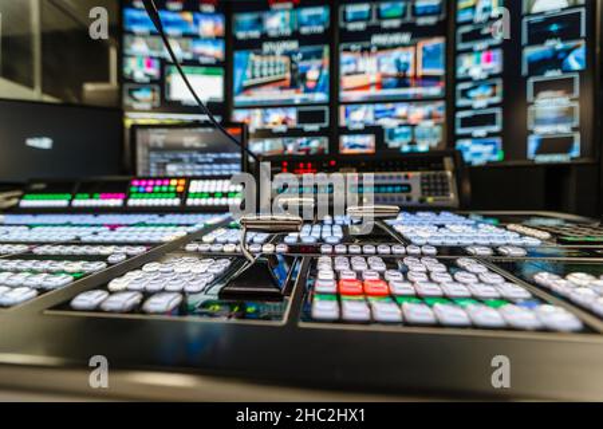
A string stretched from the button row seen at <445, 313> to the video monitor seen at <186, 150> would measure 955mm.
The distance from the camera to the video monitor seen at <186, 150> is 1094mm.
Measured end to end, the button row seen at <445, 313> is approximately 185mm.
